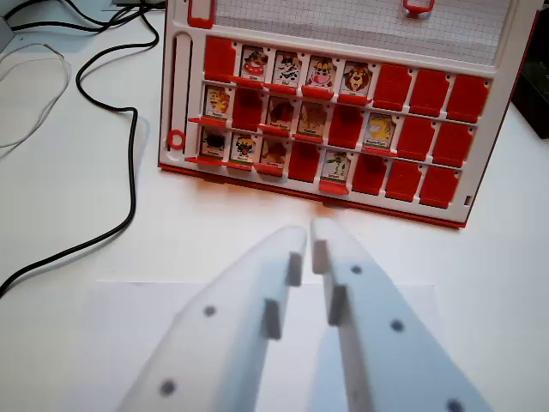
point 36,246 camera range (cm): 27.0
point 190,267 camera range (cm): 26.4
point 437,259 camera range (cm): 27.2
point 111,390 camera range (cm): 21.2
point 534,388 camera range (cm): 21.8
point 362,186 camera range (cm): 28.6
